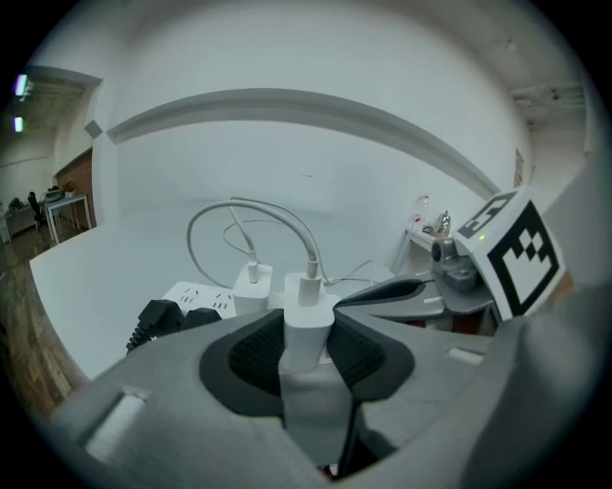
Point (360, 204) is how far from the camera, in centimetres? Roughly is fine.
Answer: 100 cm
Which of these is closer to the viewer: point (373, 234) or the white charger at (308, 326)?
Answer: the white charger at (308, 326)
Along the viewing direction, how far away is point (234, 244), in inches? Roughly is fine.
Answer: 14 in
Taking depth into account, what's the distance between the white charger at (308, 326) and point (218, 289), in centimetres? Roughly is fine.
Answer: 13 cm
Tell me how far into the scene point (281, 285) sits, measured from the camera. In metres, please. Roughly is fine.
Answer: 0.25 m
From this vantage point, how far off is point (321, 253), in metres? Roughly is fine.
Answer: 0.39 m
